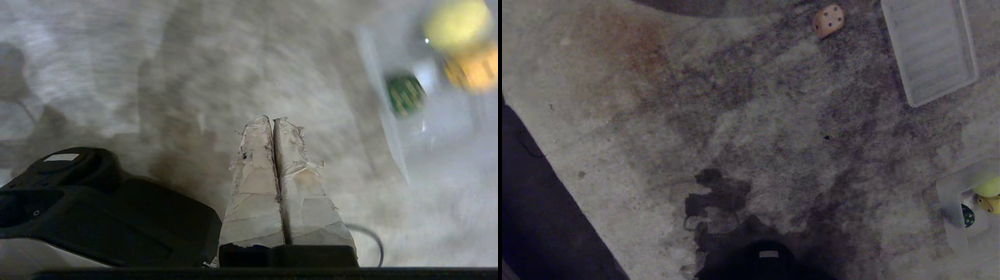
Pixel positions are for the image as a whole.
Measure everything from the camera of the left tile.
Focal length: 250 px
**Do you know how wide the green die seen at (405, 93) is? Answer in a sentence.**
Width-wise, the green die seen at (405, 93) comes in at 5.5 cm.

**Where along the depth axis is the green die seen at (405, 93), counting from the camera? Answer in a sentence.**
The photo places the green die seen at (405, 93) at a depth of 40.9 cm.

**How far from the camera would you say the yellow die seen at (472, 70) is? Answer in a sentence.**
Relative to the camera, the yellow die seen at (472, 70) sits at a depth of 38.6 cm.

